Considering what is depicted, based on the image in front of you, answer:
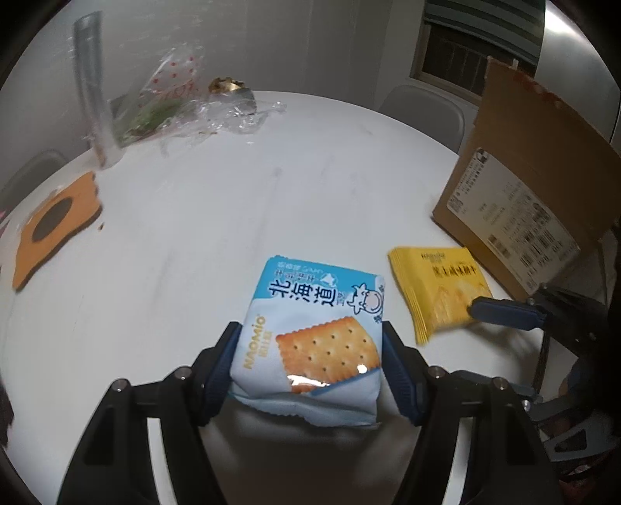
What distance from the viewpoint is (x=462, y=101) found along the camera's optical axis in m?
1.151

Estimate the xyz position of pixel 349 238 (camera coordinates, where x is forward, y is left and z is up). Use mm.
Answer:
(204, -35, 20)

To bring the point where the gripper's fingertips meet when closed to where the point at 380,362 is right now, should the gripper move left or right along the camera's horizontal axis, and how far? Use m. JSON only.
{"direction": "right", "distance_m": 0.031}

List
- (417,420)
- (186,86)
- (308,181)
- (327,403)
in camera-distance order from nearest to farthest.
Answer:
(417,420), (327,403), (308,181), (186,86)

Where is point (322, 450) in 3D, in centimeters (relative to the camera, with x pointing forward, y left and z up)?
(10.1, -0.7, -10.4)

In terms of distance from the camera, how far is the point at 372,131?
1.295 feet

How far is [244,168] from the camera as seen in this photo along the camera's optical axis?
0.265 m

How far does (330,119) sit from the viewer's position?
1.358 feet

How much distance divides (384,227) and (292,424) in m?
0.182

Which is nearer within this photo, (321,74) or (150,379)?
(150,379)

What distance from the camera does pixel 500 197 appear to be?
0.150 meters

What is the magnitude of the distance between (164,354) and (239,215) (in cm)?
13.7

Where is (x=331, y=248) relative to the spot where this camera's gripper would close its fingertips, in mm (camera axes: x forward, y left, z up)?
(64, -18, 46)

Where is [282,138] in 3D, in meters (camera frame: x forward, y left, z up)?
(0.330, 0.041, 0.191)

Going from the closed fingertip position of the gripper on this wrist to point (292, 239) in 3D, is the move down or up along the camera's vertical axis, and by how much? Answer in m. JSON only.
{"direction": "up", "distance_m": 0.054}

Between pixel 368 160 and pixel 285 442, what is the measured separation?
1.086 feet

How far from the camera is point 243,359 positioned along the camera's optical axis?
91mm

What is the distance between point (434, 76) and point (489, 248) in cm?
188.7

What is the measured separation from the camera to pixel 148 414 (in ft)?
0.198

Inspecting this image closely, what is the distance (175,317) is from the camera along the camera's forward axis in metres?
0.143

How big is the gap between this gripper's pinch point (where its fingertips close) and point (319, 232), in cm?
9.6

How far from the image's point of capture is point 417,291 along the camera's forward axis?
0.521 ft

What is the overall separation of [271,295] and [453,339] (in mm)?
138

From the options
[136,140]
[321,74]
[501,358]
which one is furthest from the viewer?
[321,74]

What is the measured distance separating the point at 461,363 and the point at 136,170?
43.9cm

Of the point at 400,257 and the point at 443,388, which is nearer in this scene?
the point at 443,388

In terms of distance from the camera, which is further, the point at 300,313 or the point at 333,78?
the point at 333,78
